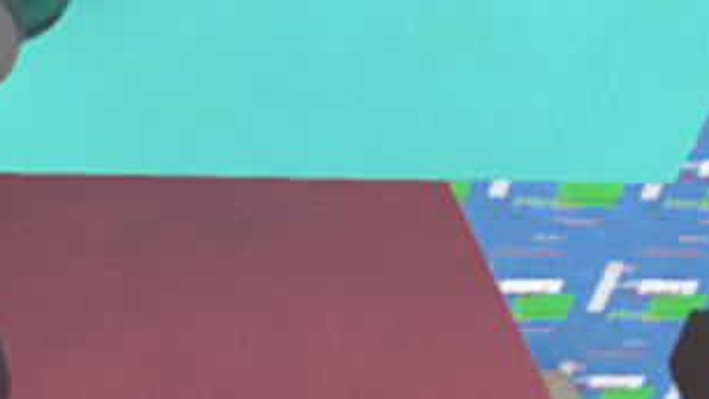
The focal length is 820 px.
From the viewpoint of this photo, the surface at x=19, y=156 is thirty-seven centimetres away.
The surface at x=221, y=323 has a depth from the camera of sixty centimetres.
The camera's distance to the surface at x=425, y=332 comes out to sixty-three centimetres.
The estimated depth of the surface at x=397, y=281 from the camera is sixty-seven centimetres.
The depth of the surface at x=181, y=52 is thirty-five centimetres.
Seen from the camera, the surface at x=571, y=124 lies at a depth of forty-two centimetres.
